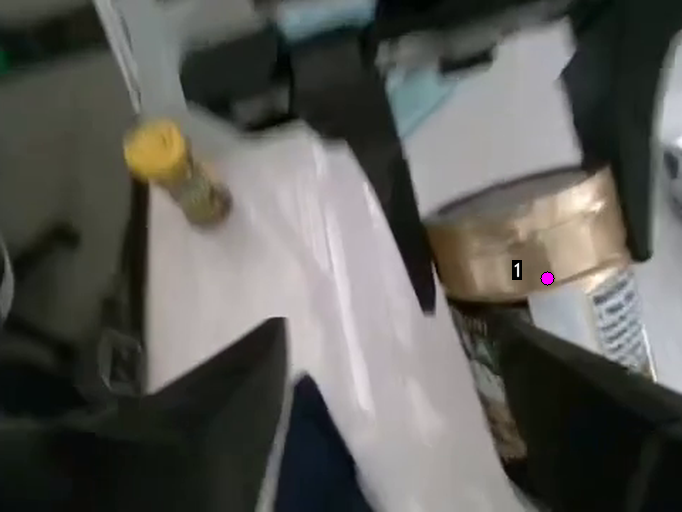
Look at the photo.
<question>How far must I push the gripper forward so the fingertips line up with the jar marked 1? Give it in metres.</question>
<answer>0.019 m.</answer>
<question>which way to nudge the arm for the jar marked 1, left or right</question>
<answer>Right, judging by the image.</answer>
